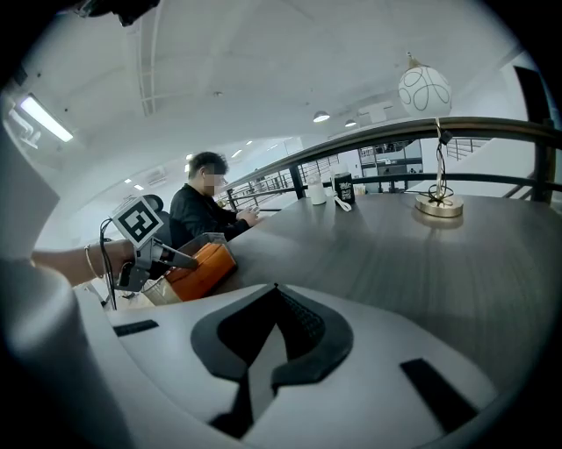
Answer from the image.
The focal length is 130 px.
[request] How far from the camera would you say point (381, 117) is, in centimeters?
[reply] 362.0
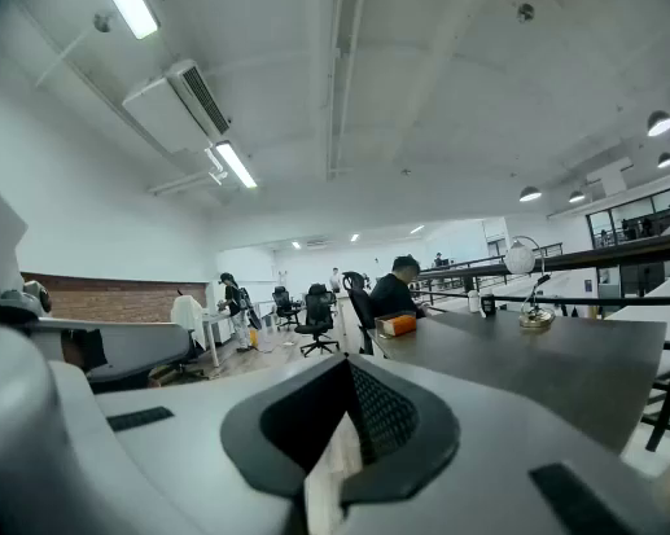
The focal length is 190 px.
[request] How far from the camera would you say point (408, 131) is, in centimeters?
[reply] 297.9
